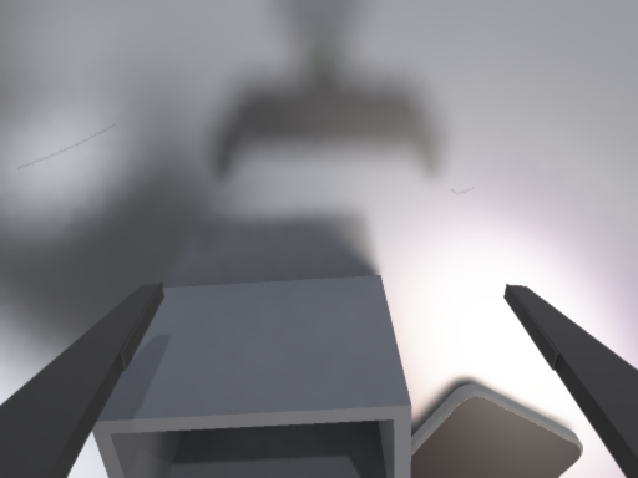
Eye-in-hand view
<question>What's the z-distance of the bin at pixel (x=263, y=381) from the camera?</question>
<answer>14.9 cm</answer>
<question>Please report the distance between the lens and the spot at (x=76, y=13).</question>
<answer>16.2 cm</answer>
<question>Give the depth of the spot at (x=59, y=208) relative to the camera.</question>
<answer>19.1 cm</answer>
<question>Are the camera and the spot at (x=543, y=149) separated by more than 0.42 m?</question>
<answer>nope</answer>
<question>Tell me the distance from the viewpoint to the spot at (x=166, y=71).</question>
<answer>17.0 cm</answer>
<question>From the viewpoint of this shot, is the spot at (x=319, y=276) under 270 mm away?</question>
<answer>yep</answer>
